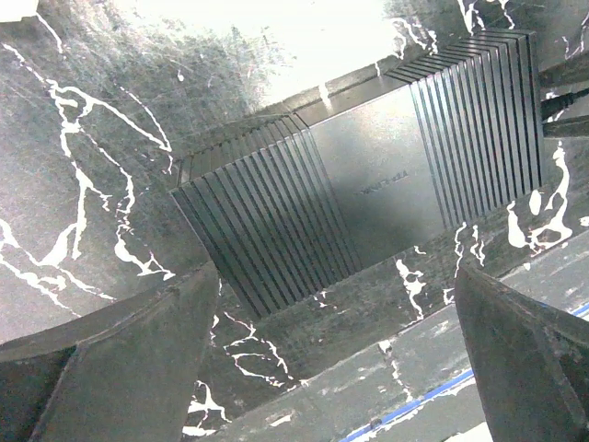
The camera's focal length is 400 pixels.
Looking down the gripper's axis, the fingertips are behind the black ribbed box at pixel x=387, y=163 by 2.9 cm.
Horizontally, the black ribbed box is offset from the gripper to the right.
